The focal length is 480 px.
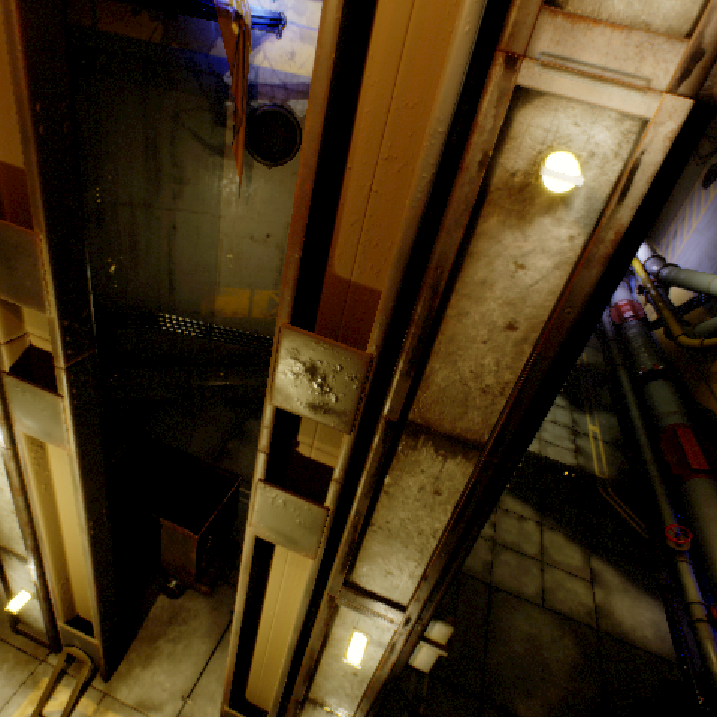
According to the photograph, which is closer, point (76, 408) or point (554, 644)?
point (76, 408)

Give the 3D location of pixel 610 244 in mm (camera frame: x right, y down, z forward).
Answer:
(851, -389, 1601)

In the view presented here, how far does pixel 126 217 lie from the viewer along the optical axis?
269 inches

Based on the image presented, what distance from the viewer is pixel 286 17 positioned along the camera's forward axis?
594cm

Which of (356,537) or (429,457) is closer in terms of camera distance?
(429,457)

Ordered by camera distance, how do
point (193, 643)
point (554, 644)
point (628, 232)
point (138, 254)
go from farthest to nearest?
point (138, 254) > point (554, 644) > point (193, 643) > point (628, 232)

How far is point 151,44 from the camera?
5.74 meters

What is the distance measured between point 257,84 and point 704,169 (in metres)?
16.2

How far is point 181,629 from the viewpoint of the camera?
553 centimetres

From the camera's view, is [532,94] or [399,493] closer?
[532,94]

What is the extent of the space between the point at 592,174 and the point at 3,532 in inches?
203

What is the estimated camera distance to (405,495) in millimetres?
2540

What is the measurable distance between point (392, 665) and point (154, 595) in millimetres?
3721

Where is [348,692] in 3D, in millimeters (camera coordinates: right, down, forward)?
(-73, 2530, 3718)

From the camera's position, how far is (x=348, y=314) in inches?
87.4

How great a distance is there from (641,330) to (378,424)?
1402 cm

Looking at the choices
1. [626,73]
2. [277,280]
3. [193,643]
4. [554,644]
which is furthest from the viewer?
[277,280]

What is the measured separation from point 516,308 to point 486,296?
0.12 meters

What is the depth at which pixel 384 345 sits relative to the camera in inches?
81.6

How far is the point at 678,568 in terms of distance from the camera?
24.6 ft

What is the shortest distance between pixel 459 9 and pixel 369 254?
3.00 ft

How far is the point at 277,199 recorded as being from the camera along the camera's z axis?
24.0 feet

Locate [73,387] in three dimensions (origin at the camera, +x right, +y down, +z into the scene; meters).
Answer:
(-1.73, 0.17, 2.92)
